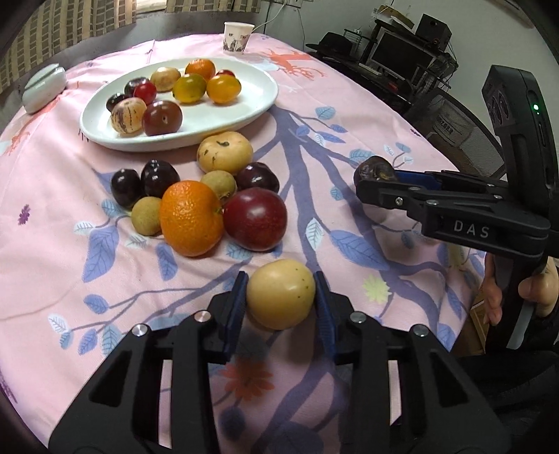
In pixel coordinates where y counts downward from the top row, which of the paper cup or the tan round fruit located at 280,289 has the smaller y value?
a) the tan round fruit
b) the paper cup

b

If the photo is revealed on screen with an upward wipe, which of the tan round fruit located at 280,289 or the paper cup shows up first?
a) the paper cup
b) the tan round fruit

b

